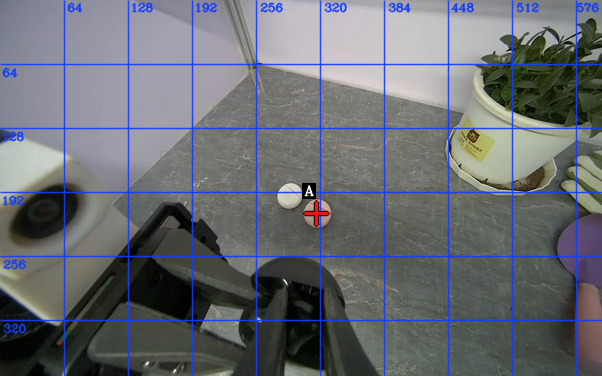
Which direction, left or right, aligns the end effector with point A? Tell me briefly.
Should be right.

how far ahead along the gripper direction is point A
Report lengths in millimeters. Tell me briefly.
Looks like 250 millimetres.

